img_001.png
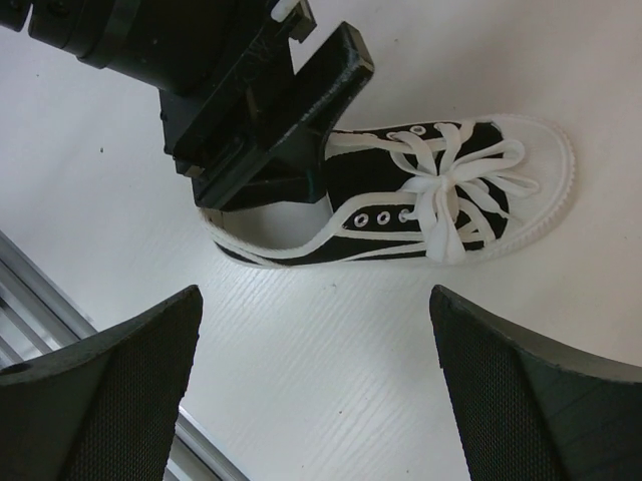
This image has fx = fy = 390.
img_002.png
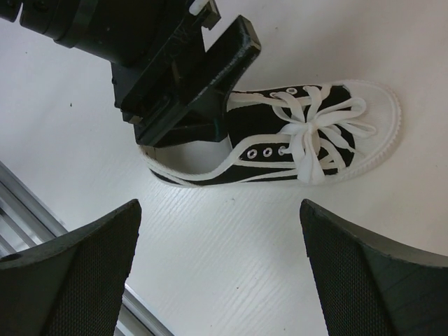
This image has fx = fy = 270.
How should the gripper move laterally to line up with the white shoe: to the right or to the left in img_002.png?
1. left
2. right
2. right
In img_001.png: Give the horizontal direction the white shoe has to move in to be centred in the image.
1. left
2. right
1. left
